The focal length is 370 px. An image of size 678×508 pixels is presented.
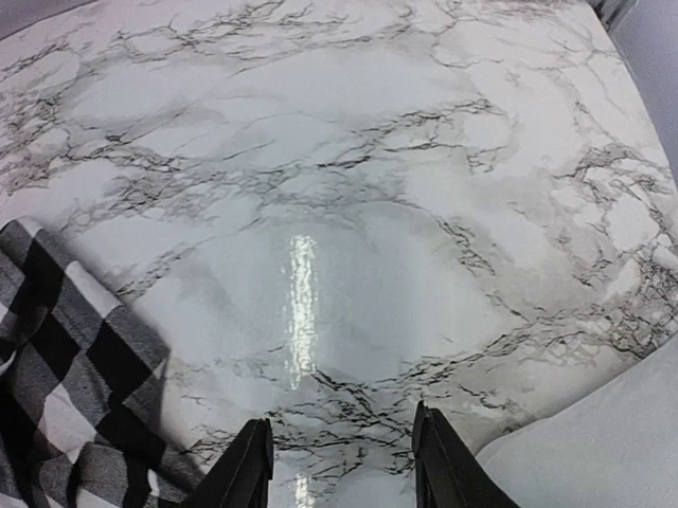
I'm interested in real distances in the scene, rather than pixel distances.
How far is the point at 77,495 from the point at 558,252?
1.045 feet

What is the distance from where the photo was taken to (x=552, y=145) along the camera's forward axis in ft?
0.679

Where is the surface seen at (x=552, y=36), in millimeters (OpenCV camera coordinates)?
(193, -187, 238)

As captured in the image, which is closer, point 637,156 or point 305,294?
point 305,294

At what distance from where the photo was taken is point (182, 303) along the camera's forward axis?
181mm

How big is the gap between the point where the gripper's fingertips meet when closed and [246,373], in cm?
9.0

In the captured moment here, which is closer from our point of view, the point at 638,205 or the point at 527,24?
the point at 638,205

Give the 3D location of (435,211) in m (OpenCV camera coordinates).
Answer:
(0.058, -0.022, 0.194)

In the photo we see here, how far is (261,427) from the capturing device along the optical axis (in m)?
0.084

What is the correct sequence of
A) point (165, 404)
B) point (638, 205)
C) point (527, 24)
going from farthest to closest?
point (527, 24)
point (638, 205)
point (165, 404)

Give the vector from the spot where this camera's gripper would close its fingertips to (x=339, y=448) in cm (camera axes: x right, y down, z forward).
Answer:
(0.3, 4.5, 6.8)

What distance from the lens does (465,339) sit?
0.576 ft

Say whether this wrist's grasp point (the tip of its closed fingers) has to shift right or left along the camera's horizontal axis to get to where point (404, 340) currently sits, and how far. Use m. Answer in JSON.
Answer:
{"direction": "right", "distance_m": 0.036}

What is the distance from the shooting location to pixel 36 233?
0.585ft

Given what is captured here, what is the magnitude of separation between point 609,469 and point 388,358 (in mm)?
147

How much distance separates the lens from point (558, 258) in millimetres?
186

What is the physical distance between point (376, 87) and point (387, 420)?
19.5cm

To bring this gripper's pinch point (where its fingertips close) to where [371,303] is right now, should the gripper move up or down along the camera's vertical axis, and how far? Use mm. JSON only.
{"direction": "up", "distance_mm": 26}

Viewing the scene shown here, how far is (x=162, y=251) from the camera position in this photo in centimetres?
18.9

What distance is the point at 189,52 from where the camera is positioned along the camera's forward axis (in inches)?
9.02

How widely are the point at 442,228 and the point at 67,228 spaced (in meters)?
0.230

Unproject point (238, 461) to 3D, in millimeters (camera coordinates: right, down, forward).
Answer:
(-19, 45, 67)

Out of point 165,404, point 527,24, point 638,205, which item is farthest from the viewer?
point 527,24

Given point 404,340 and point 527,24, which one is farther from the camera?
point 527,24

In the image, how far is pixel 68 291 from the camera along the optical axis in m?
0.169

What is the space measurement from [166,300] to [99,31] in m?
0.265

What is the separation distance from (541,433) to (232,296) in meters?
0.173
